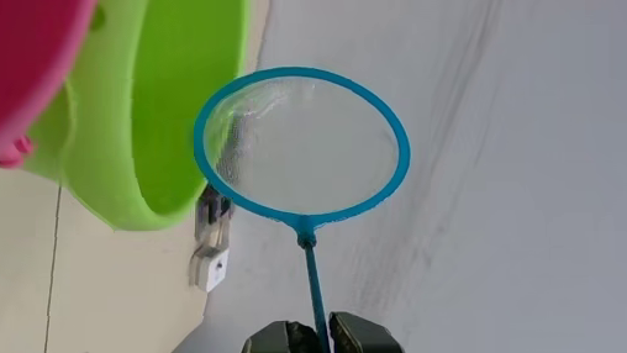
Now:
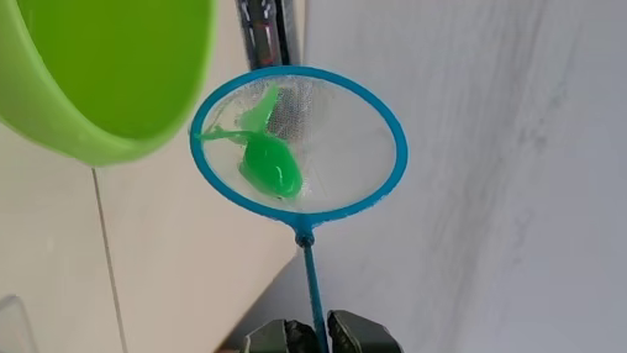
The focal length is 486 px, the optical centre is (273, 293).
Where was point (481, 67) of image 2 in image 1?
hidden
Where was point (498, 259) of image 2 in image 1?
hidden
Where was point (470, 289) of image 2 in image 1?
out of view
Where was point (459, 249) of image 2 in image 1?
hidden
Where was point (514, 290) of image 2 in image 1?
out of view
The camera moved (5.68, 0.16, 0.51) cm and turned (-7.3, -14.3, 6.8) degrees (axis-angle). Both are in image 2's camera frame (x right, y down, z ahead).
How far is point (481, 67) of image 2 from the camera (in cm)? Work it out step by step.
Same point in image 1: hidden, so can't triangulate
Depth ≈ 55.8 cm
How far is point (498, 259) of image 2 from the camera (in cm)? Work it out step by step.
Same point in image 1: hidden, so can't triangulate
Depth ≈ 63.5 cm
